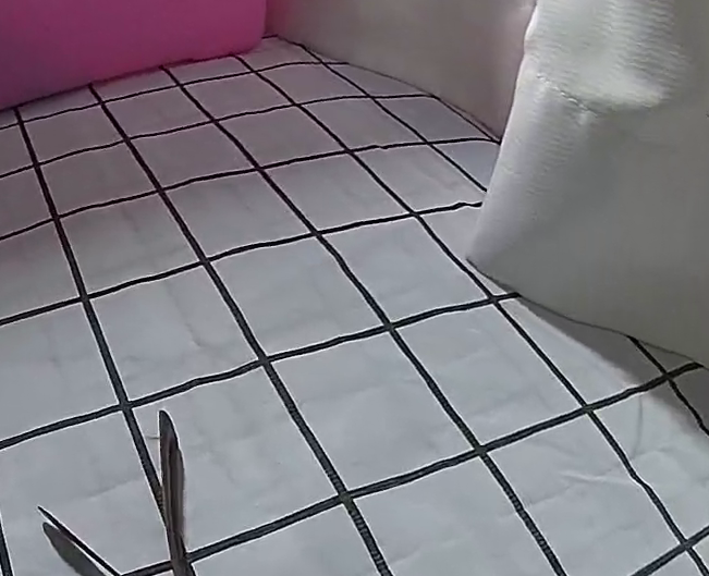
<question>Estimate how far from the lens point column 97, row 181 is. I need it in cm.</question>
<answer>24.5</answer>
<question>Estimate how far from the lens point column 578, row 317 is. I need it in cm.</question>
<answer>21.1</answer>
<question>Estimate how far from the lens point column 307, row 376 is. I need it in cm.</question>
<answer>17.7</answer>
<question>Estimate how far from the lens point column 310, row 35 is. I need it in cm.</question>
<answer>36.3</answer>
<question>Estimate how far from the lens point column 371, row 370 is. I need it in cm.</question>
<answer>18.2</answer>
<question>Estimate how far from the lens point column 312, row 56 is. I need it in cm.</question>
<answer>35.9</answer>
